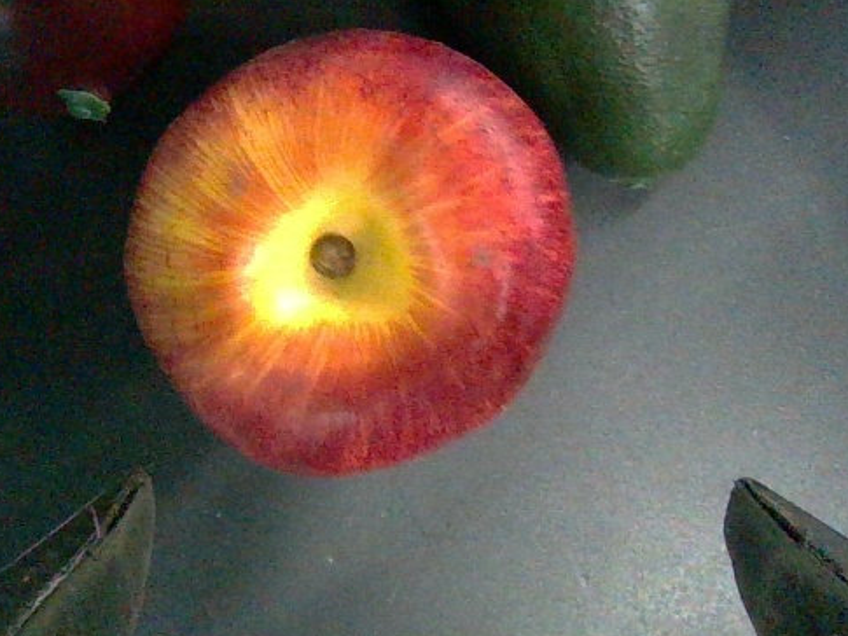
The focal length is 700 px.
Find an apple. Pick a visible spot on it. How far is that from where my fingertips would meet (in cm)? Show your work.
Where the fingertips would meet: at (436, 500), depth ≈ 10.0 cm
Apple: at (352, 243), depth ≈ 10.6 cm
Ahead = object depth - fingertip depth = 10.6 - 10.0 = 0.6 cm
Right of the fingertips ≈ -1.2 cm
Down from the fingertips ≈ -3.8 cm
Straight-line distance = √(ahead² + right² + down²) = √(0.6² + (-1.2)² + (-3.8)²) = 4.0 cm
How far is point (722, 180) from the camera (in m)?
0.18
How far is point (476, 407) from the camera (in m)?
0.11
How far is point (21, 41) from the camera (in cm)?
12.7
